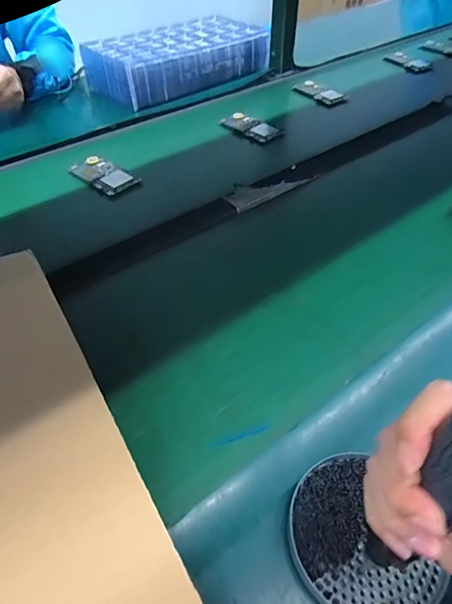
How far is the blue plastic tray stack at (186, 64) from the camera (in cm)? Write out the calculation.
Edges: (87, 82), (269, 43)
Physical size ≈ 42.7 cm
Apparent size = √((269 - 87)² + (82 - 43)²) = 186 px
Focal length ≈ 430 px
Depth = focal length · physical size / apparent size = 430 · 42.7 / 186 = 98.7 cm
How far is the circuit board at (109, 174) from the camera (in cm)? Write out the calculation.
Edges: (68, 171), (141, 182)
Physical size ≈ 11.9 cm
Apparent size = √((141 - 68)² + (182 - 171)²) = 74 px
Depth = focal length · physical size / apparent size = 430 · 11.9 / 74 = 69.1 cm
